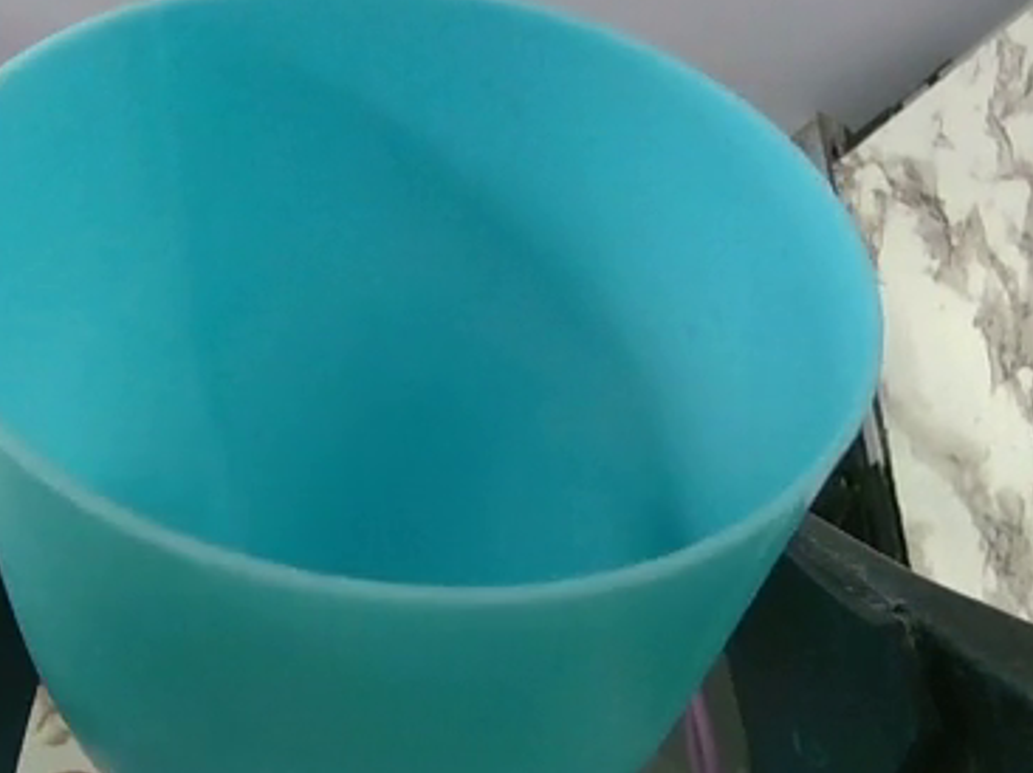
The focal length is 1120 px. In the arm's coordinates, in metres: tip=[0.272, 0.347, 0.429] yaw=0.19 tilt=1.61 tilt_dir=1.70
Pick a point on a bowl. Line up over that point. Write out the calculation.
Bowl: pixel (379, 447)
Where the gripper would land: (386, 502)
Offset right in the image ≈ -0.003 m
Offset up in the image ≈ 0.012 m
Image right, in the arm's axes = (cos(yaw), sin(yaw)) = (cos(0.19), sin(0.19)) = (0.982, 0.189)
Image up, in the arm's axes = (-sin(yaw), cos(yaw)) = (-0.189, 0.982)
Move = offset right × image right + offset up × image up = -0.003 × (0.982, 0.189) + 0.012 × (-0.189, 0.982) = (-0.005, 0.011) m
New position = tip + move = (0.272, 0.347) + (-0.005, 0.011) = (0.267, 0.358) m
Length of the move = √((-0.005)² + 0.011²) = 0.012 m
Already lined up (within 0.02 m)? 0.012 < 0.02, so yes
